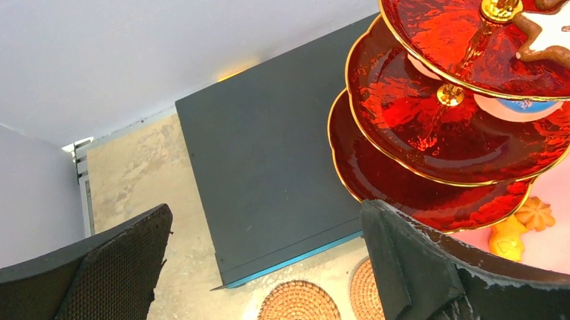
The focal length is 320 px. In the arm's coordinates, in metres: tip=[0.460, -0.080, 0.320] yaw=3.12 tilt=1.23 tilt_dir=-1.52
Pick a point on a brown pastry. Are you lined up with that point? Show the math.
Brown pastry: at (533, 214)
Where the gripper would land if it went straight down: (324, 258)
Error right in the image ≈ 0.254 m
Error up in the image ≈ 0.045 m
Image right, in the arm's axes = (cos(yaw), sin(yaw)) = (cos(3.12), sin(3.12)) = (-1.000, 0.022)
Image up, in the arm's axes = (-sin(yaw), cos(yaw)) = (-0.022, -1.000)
Move = error right * image right + error up * image up = 0.254 * (-1.000, 0.022) + 0.045 * (-0.022, -1.000) = (-0.255, -0.039) m
Target = tip + move = (0.460, -0.080) + (-0.255, -0.039) = (0.205, -0.119) m
Distance to move = sqrt((-0.255)^2 + (-0.039)^2) = 0.258 m
Lined up (within 0.02 m)? 0.258 >= 0.02, so no
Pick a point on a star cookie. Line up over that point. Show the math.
Star cookie: at (562, 33)
Where the gripper would land if it went straight down: (324, 258)
Error right in the image ≈ 0.160 m
Error up in the image ≈ 0.095 m
Image right, in the arm's axes = (cos(yaw), sin(yaw)) = (cos(3.12), sin(3.12)) = (-1.000, 0.022)
Image up, in the arm's axes = (-sin(yaw), cos(yaw)) = (-0.022, -1.000)
Move = error right * image right + error up * image up = 0.160 * (-1.000, 0.022) + 0.095 * (-0.022, -1.000) = (-0.162, -0.091) m
Target = tip + move = (0.460, -0.080) + (-0.162, -0.091) = (0.298, -0.171) m
Distance to move = sqrt((-0.162)^2 + (-0.091)^2) = 0.186 m
Already lined up (within 0.02 m)? 0.186 >= 0.02, so no
